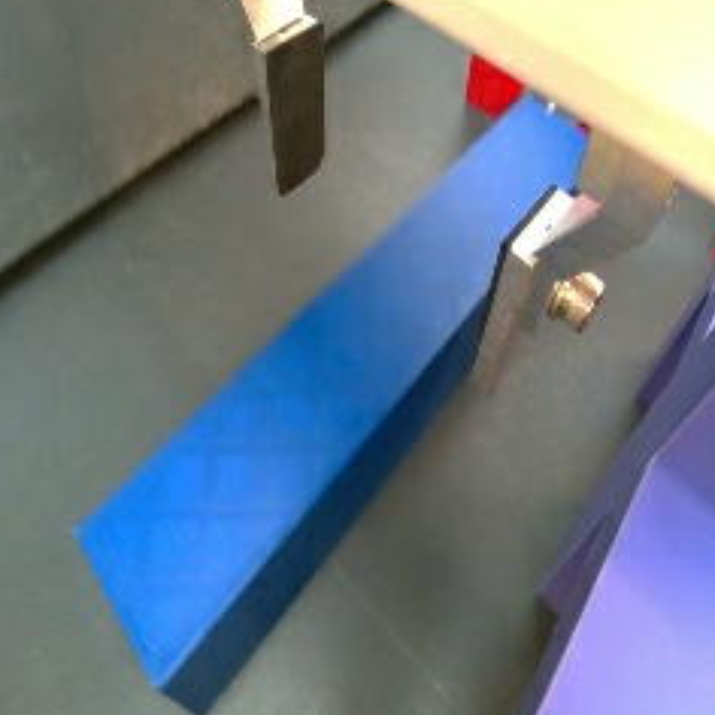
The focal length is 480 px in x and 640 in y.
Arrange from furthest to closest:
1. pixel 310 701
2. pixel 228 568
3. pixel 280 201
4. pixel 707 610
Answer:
pixel 280 201
pixel 310 701
pixel 228 568
pixel 707 610

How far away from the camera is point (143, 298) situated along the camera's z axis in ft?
0.637

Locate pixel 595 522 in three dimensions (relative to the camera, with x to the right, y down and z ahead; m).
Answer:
(0.056, 0.029, 0.112)

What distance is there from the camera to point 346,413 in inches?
5.05

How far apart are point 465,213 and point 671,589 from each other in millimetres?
110

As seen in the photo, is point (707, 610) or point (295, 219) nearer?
point (707, 610)

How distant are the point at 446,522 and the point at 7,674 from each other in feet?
0.431

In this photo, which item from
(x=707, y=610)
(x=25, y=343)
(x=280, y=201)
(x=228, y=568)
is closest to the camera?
(x=707, y=610)

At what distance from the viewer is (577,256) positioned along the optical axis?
0.350ft

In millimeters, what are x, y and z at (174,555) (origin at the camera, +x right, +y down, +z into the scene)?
(-43, 35, 110)

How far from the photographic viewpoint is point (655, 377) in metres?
0.167

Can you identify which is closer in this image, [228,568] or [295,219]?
[228,568]

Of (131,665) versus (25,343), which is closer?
(131,665)

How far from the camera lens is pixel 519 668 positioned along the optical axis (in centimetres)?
13.5

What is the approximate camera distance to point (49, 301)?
193 millimetres

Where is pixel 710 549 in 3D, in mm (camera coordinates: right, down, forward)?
(61, 25, 82)

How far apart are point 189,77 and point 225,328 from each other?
0.107 meters

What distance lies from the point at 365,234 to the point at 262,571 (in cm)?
13.1

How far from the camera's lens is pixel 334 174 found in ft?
0.760

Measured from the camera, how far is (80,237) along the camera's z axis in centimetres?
20.9

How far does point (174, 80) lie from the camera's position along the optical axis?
22.4cm

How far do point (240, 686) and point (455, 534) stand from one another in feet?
0.236

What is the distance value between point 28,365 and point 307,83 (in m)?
0.131
